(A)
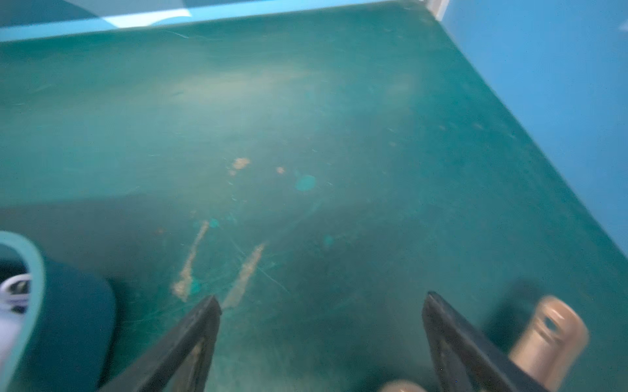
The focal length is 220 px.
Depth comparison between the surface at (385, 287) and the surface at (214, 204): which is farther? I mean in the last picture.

The surface at (214, 204)

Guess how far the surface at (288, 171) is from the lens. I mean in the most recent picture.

22 centimetres

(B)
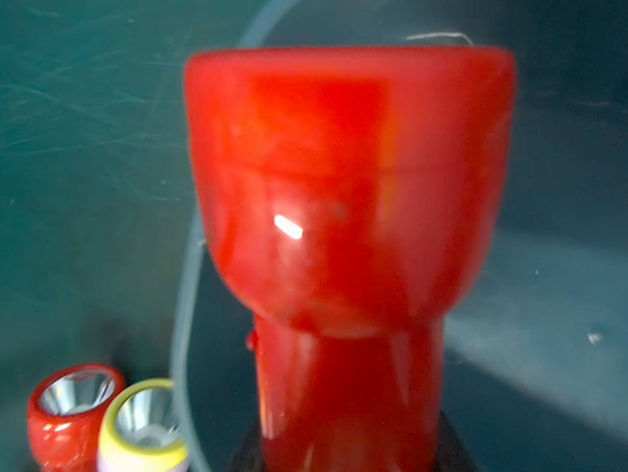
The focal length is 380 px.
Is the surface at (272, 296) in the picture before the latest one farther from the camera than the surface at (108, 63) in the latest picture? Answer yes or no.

No

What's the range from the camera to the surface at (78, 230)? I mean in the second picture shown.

24 centimetres

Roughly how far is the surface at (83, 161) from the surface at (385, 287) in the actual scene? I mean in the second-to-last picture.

31 centimetres

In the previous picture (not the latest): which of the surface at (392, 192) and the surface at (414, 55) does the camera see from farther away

The surface at (414, 55)

